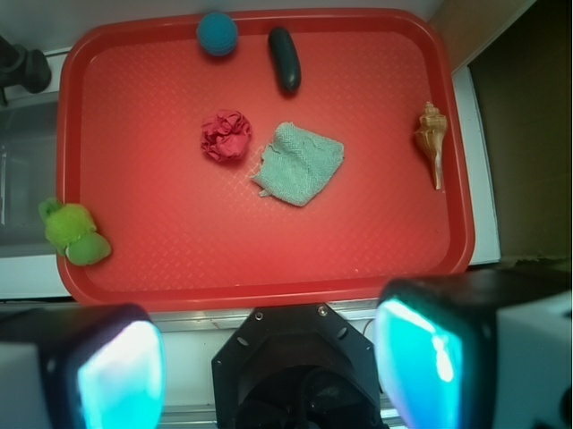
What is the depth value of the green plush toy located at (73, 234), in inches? The green plush toy located at (73, 234) sits about 10.6 in away.
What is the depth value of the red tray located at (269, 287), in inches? The red tray located at (269, 287) sits about 11.5 in away.
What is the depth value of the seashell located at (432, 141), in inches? The seashell located at (432, 141) sits about 11.5 in away.
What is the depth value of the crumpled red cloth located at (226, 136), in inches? The crumpled red cloth located at (226, 136) sits about 11.4 in away.
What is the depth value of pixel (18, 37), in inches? Pixel (18, 37) sits about 11.5 in away.
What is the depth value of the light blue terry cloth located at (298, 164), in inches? The light blue terry cloth located at (298, 164) sits about 11.7 in away.
